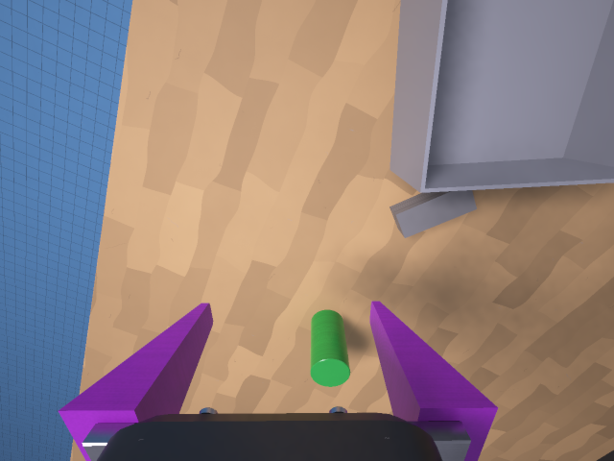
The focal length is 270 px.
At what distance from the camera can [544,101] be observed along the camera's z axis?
0.228 m

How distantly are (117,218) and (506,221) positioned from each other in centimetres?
41.1

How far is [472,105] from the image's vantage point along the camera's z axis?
0.756 ft

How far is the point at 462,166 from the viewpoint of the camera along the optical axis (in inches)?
9.37

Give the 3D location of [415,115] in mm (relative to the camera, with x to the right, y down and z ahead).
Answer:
(76, -80, 185)

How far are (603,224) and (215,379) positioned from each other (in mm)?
507

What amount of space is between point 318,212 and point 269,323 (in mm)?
162

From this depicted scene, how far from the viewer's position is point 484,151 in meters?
0.246

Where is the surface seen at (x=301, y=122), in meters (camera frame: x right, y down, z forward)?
(-0.005, -0.099, 0.242)

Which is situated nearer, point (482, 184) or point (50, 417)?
point (482, 184)

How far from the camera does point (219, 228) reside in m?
0.287

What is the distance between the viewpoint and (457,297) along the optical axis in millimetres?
317

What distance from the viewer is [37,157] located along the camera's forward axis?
0.890 meters

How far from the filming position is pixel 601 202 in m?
0.266

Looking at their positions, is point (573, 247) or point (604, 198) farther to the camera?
point (573, 247)

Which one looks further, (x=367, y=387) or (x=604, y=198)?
(x=367, y=387)

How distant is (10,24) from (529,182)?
4.115ft

